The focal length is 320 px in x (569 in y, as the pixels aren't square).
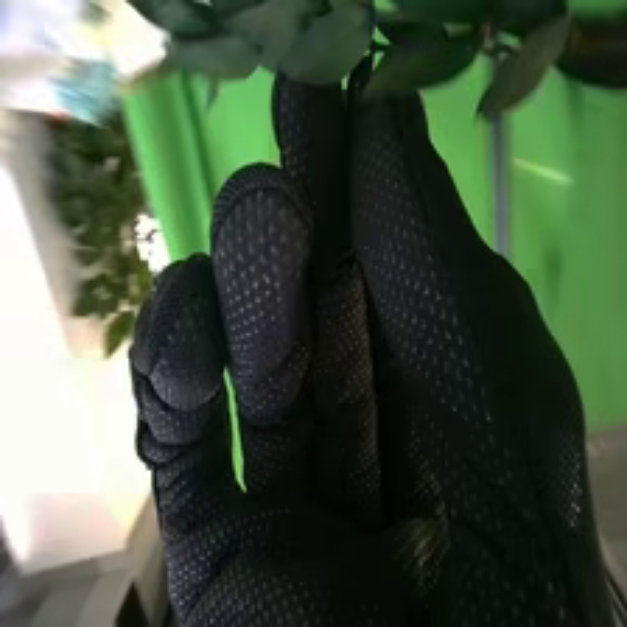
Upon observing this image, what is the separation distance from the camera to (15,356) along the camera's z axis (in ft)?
7.68

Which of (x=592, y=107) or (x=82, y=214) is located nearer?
(x=592, y=107)

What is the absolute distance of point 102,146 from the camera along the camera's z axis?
2.38m

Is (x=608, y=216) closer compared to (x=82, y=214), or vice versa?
(x=608, y=216)

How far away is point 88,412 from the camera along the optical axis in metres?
2.51

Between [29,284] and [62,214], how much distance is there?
1.220 feet

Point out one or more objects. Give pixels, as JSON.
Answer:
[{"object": "leafy green sprig", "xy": [323, 43]}]

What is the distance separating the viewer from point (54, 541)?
8.725 ft

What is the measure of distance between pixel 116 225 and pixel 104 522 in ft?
4.62

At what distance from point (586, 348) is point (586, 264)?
0.20 m

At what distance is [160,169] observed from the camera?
1.24 metres

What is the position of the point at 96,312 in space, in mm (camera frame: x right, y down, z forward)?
(-1802, 3, 2571)

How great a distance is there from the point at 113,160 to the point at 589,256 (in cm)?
289.0

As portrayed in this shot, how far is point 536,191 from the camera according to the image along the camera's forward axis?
1.14m

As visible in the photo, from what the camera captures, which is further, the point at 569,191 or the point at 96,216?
the point at 96,216

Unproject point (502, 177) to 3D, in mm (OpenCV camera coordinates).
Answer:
(233, -94, 394)

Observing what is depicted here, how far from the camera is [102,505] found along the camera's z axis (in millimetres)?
2618

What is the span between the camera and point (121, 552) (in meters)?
2.67
